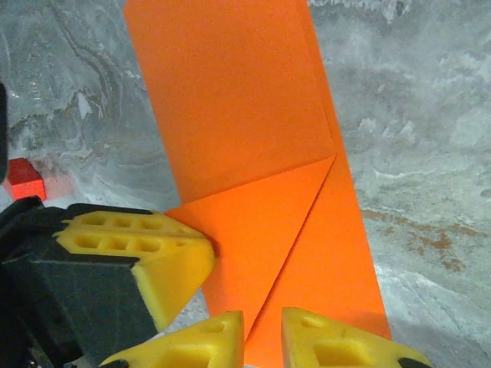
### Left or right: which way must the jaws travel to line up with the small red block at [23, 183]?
Left

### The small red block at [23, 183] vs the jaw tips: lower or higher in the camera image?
Higher

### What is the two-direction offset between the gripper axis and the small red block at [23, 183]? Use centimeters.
Left 25.7 cm / down 6.0 cm

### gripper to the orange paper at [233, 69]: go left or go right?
Left

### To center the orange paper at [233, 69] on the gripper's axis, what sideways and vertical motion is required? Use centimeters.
Left 1.1 cm / up 6.4 cm

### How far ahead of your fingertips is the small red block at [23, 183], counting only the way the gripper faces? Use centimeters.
25.7 cm

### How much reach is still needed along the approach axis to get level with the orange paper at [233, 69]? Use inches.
2.7 in

